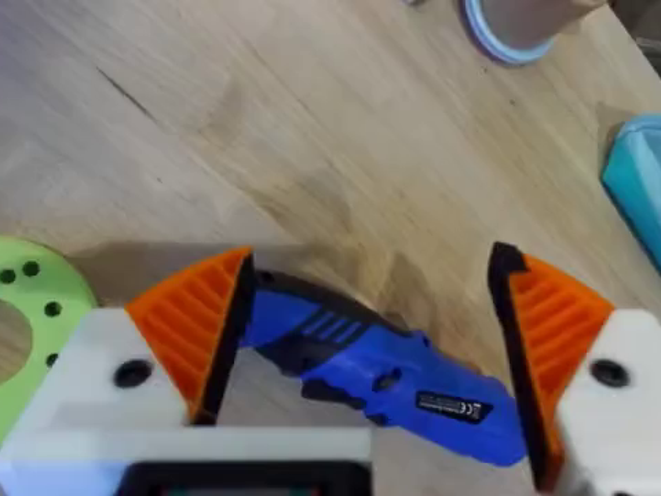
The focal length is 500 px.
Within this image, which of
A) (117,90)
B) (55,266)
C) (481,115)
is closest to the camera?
(55,266)

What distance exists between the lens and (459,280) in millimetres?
323

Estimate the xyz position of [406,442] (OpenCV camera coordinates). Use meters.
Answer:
(0.047, 0.118, 0.304)

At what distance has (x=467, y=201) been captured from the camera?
32.8 cm

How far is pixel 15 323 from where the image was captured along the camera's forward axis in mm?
230

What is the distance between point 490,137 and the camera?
0.337 meters

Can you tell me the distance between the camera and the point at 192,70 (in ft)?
0.866

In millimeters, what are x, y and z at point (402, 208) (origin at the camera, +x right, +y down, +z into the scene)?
(45, -24, 309)

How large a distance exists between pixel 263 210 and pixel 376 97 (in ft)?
0.329

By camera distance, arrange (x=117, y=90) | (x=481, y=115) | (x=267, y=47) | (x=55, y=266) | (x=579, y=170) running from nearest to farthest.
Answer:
(x=55, y=266) < (x=117, y=90) < (x=267, y=47) < (x=481, y=115) < (x=579, y=170)

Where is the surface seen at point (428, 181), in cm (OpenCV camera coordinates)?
(6.3, -4.3, 31.7)

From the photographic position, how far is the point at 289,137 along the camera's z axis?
0.929 feet

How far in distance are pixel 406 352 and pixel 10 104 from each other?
22.1 centimetres

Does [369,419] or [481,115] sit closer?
[369,419]

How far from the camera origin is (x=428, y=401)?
0.259 metres

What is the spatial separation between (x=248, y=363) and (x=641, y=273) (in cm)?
31.8

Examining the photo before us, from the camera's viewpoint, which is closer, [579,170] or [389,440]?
[389,440]

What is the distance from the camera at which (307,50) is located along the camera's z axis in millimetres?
289

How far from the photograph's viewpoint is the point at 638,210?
0.366 metres

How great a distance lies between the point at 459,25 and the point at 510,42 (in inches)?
1.40

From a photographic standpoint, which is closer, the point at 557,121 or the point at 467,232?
the point at 467,232

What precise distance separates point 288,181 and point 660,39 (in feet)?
5.665

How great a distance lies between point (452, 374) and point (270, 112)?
0.571 ft
